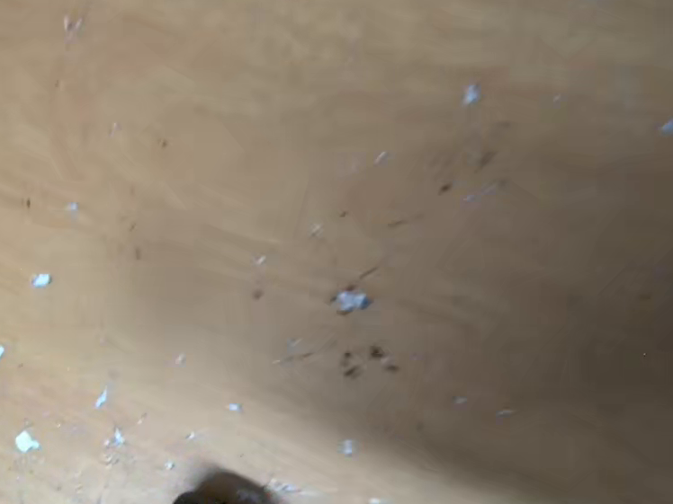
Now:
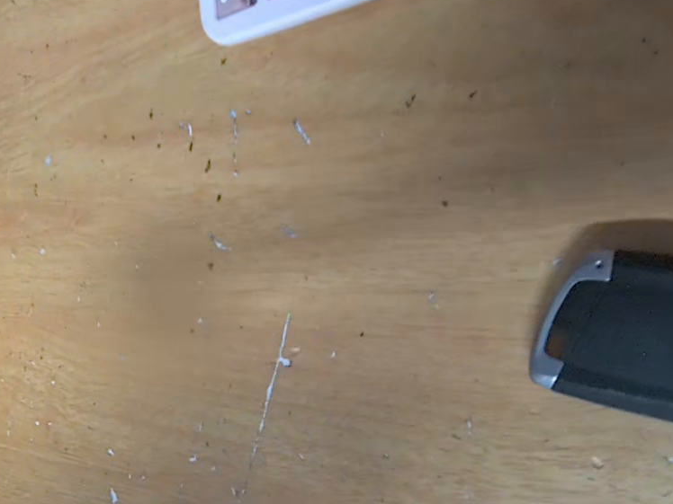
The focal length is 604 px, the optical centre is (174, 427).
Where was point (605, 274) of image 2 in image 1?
out of view
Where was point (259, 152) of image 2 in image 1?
out of view
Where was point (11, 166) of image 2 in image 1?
out of view
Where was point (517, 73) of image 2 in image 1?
out of view
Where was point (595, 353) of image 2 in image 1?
out of view
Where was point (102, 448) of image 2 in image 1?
out of view
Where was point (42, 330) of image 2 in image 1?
out of view
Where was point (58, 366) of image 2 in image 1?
out of view
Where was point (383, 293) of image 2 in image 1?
out of view
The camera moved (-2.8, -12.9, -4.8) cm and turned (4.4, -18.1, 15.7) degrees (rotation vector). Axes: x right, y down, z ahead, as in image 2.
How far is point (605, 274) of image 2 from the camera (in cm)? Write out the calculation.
Match in image 1: out of view, so can't triangulate
Estimated depth ≈ 16.7 cm
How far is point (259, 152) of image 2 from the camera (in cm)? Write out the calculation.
Match in image 1: out of view, so can't triangulate
Estimated depth ≈ 23.8 cm
